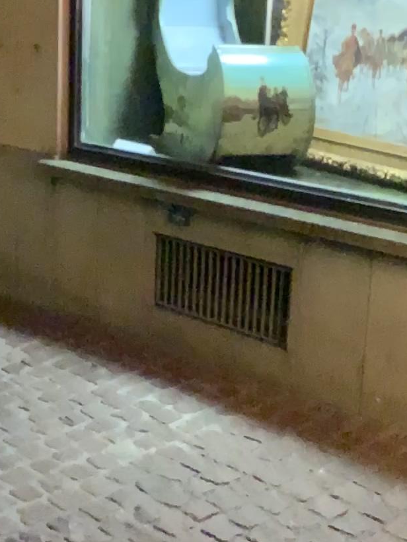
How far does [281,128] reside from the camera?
162 inches

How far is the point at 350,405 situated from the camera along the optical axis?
3643mm

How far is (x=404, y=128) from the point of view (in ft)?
12.9

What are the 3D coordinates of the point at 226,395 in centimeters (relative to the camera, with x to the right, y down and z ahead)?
(8, 44, 373)

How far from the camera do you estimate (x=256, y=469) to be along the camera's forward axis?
3210 mm

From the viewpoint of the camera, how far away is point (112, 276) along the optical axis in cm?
439

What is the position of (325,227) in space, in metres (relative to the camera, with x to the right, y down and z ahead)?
(0.41, -0.15, 3.58)

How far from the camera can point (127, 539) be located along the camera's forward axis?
9.19ft

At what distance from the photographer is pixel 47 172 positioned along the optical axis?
14.9ft

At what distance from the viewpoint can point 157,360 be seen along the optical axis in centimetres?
402

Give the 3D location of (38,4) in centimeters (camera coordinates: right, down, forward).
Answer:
(-69, -112, 438)

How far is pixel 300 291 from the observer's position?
376 cm
